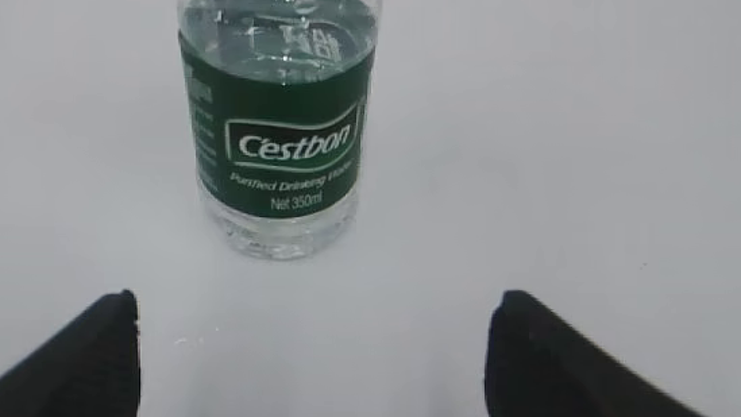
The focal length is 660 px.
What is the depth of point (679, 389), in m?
0.201
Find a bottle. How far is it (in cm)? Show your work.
Pixel: (269, 72)
Endpoints: (185, 68), (371, 68)
Apparent span = 371 − 185 = 186 px
Actual span ≈ 5.4 cm
Depth = focal length × actual span / apparent span = 660 × 5.4 / 186 = 19.2 cm
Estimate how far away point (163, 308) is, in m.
0.218
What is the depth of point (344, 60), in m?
0.184
